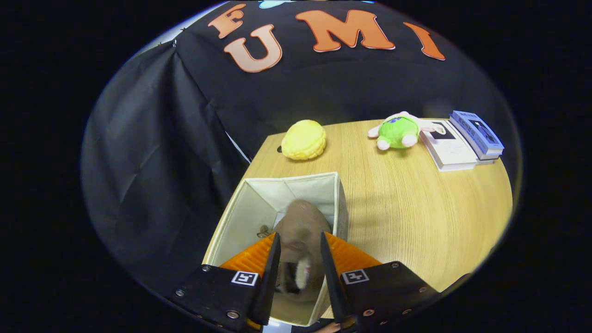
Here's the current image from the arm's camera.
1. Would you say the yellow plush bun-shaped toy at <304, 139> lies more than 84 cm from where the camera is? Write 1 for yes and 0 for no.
0
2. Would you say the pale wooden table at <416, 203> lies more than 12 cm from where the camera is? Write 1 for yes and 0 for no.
1
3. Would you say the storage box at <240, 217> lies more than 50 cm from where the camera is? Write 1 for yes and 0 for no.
0
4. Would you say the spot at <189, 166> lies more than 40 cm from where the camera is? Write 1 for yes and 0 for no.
1
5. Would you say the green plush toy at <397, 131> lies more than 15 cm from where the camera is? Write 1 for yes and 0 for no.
1
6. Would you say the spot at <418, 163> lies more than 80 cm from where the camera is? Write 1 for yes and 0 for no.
0
